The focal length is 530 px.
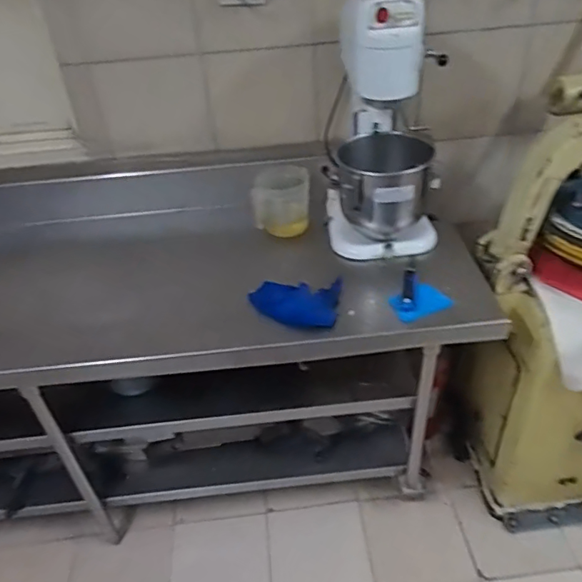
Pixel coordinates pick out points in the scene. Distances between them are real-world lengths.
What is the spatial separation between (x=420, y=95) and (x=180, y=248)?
36.23 inches

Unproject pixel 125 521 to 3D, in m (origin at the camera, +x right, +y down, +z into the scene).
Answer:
(-0.526, 0.734, 1.676)

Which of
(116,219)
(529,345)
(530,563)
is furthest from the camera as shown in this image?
(116,219)

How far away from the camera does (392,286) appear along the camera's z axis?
1409 mm

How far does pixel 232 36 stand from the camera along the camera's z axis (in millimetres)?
1411

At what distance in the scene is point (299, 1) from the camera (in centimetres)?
135.9

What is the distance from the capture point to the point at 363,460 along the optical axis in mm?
1714

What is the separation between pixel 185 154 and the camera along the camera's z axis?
1620 mm

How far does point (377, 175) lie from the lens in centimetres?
126.9

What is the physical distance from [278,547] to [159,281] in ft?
3.18

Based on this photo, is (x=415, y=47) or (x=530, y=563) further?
(x=530, y=563)

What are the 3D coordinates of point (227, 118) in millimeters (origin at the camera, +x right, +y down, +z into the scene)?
(-182, -497, 1557)

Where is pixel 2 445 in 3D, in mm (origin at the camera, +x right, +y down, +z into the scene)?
(-804, 431, 1489)

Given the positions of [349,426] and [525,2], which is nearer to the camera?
[525,2]

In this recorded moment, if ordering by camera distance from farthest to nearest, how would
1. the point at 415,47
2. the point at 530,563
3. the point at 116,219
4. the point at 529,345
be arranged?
the point at 116,219 → the point at 530,563 → the point at 529,345 → the point at 415,47

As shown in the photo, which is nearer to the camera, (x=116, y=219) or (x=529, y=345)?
(x=529, y=345)

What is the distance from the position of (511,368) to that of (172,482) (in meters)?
1.09

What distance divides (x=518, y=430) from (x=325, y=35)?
47.72 inches

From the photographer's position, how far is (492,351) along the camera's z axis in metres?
1.56

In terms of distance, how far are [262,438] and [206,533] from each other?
352 millimetres

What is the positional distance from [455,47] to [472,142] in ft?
0.95

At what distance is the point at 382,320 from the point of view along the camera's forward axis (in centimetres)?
143.7

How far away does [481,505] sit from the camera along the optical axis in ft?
5.46
